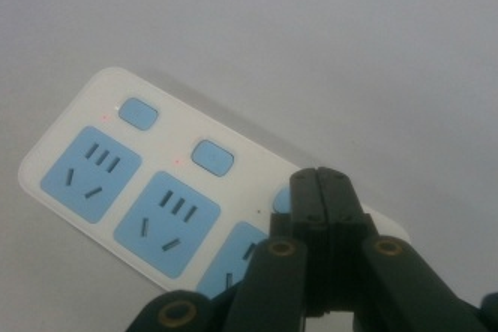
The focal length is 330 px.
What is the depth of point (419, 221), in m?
0.16
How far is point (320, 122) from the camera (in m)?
0.18
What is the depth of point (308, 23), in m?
0.19
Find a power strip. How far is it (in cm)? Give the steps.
Pixel: (167, 187)
Opposite edges: (111, 250), (204, 114)
Span in pixels = √((204 - 111)² + (250 - 114)²) = 165 px
Real span ≈ 7.0 cm
Distance from the camera = focal length · real span / span in pixels = 330 · 7.0 / 165 = 14.0 cm
